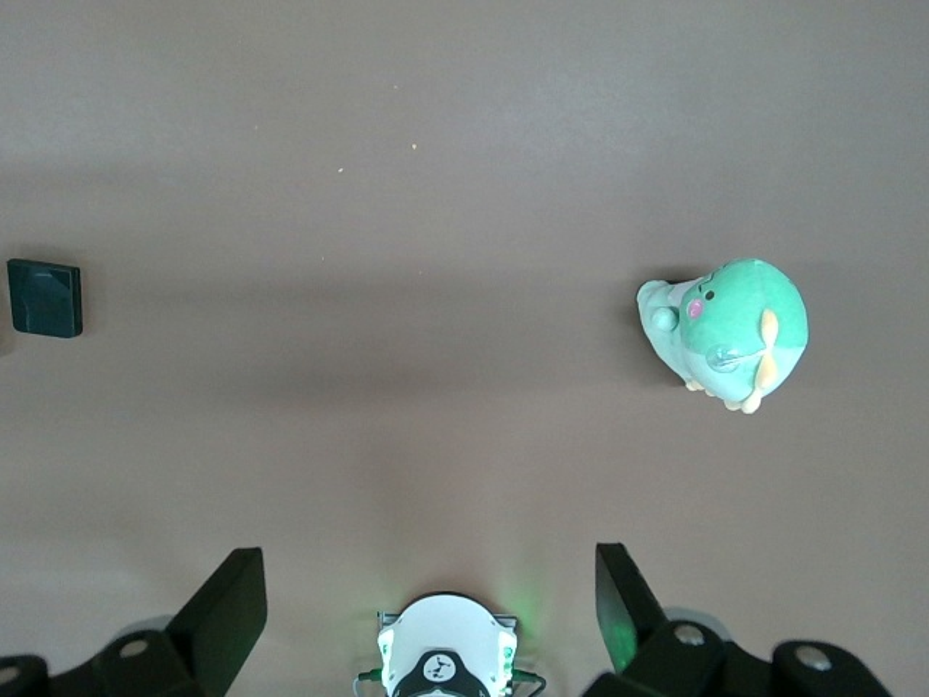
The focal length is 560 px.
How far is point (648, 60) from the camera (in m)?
0.56
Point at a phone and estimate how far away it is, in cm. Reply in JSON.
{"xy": [45, 296], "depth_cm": 63.1}
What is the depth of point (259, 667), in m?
0.80
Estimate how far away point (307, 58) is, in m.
0.57
